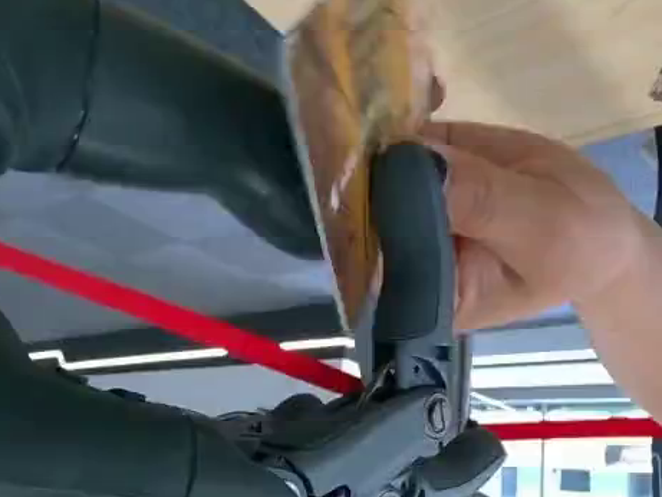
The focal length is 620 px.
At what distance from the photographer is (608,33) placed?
16.38 inches

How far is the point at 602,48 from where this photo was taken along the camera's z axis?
0.429 meters

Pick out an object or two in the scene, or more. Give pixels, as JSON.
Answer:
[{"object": "yellow-brown card", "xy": [345, 138]}]

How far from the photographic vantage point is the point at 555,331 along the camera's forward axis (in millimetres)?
3319

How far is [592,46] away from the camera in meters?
0.429

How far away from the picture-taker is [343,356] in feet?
10.691

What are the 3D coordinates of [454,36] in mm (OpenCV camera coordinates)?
(88, -149, 442)

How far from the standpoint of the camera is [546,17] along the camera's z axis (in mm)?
413

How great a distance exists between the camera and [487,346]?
3.582 metres

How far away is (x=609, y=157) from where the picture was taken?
187.1 cm

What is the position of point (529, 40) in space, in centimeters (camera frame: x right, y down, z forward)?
(14.0, -14.6, 43.5)
